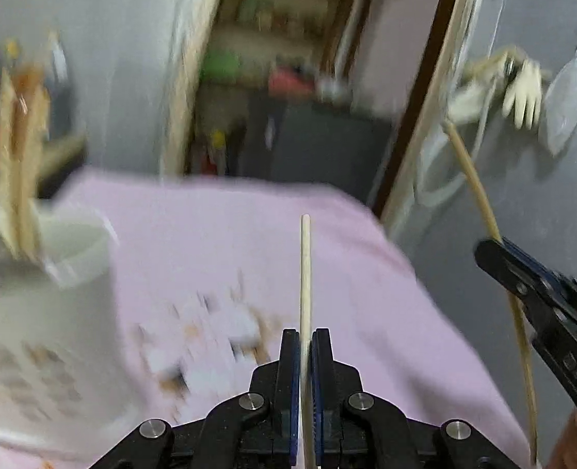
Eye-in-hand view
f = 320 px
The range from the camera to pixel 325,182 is 1.30 m.
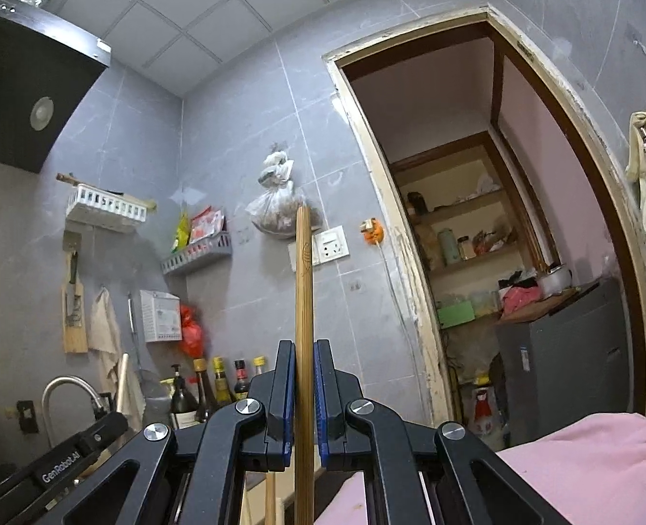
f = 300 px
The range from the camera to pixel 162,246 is 0.96 m.
